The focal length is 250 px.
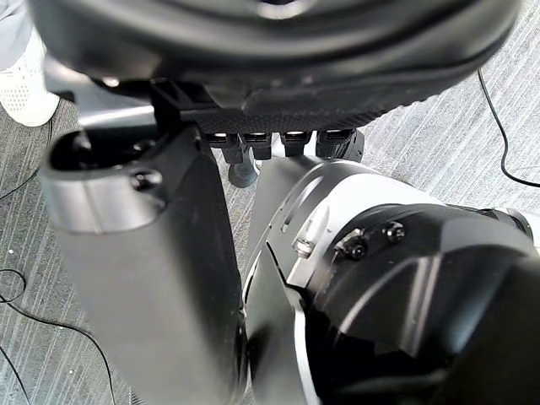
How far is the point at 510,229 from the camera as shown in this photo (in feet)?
0.28

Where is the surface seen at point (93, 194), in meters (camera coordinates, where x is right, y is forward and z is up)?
(-0.029, 0.041, 0.002)

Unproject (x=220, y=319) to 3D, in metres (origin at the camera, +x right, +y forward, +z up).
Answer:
(-0.014, 0.066, -0.030)

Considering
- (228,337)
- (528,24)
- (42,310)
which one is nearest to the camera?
(228,337)

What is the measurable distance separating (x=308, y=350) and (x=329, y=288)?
22mm

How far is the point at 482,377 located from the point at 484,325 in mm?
13

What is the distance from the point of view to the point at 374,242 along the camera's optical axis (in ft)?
0.30

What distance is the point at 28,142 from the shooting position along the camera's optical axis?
1.971 feet

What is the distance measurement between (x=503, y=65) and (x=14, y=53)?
3.359 feet

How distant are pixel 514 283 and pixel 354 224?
5.2 cm

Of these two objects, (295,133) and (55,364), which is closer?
(295,133)

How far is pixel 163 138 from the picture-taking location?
0.05 m

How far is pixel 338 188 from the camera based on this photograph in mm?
113

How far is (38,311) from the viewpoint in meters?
0.72

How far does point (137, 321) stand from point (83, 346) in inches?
38.00

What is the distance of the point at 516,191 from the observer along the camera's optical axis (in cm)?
65.7

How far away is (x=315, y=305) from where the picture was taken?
98 millimetres

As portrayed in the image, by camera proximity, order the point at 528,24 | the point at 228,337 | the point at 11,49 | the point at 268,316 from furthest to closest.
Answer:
the point at 528,24
the point at 11,49
the point at 268,316
the point at 228,337

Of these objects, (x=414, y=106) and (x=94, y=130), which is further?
(x=414, y=106)

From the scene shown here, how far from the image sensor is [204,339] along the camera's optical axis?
2.42 inches

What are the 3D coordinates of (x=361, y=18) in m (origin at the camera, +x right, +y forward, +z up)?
(0.014, 0.041, 0.030)

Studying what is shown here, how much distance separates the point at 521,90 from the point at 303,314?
81.9 cm

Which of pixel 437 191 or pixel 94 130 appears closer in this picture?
pixel 94 130
